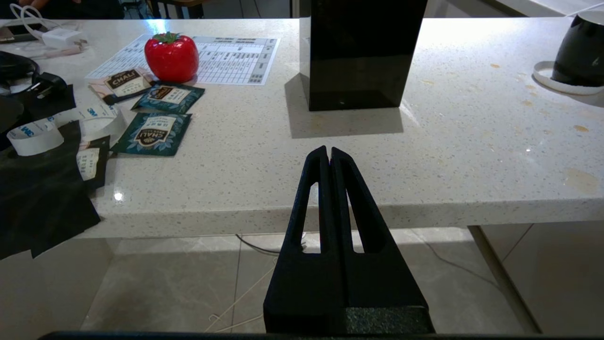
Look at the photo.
Which is at a greater distance from the camera, the cup @ (x=582, y=52) or the point at (x=125, y=37)?
The point at (x=125, y=37)
For this image, determine the depth of the point at (x=521, y=81).
0.515 m
how far behind the point at (x=254, y=213), depth-wise, is the point at (x=554, y=73)?
0.198 m
